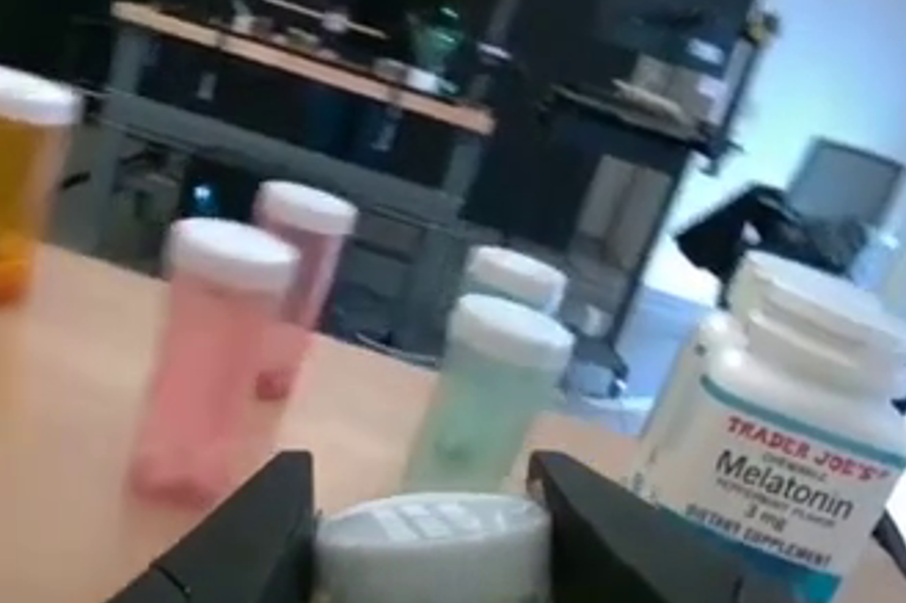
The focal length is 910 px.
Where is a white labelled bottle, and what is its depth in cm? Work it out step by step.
Pixel: (777, 466)
Edge pixels: (703, 369), (892, 486)
Size in the image = √((892 − 703)² + (486 − 369)²) = 222 px
Real size ≈ 5.2 cm
Depth = focal length × real size / size in the image = 910 × 5.2 / 222 = 21.3 cm
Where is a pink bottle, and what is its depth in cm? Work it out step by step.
Pixel: (227, 262)
Edge pixels: (182, 502), (237, 224)
Size in the image = √((237 − 182)² + (502 − 224)²) = 283 px
Real size ≈ 6.6 cm
Depth = focal length × real size / size in the image = 910 × 6.6 / 283 = 21.2 cm
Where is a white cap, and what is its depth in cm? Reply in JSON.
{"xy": [417, 552], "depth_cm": 9.2}
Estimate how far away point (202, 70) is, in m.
3.10
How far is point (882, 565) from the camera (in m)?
0.29
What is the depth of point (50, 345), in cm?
26.8
